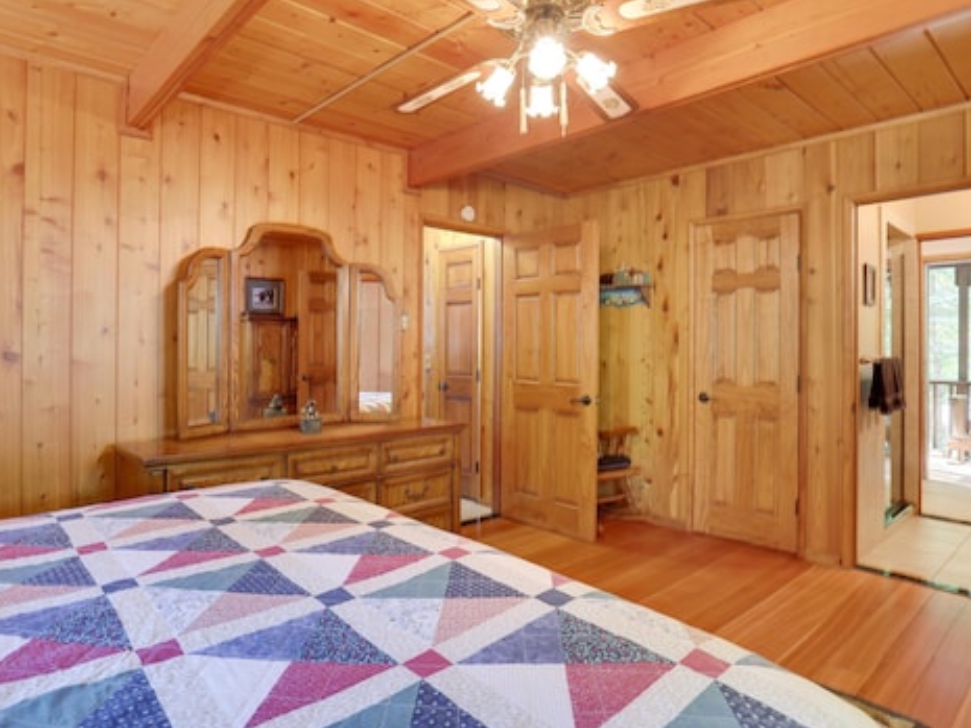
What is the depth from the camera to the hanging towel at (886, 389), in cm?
362.3
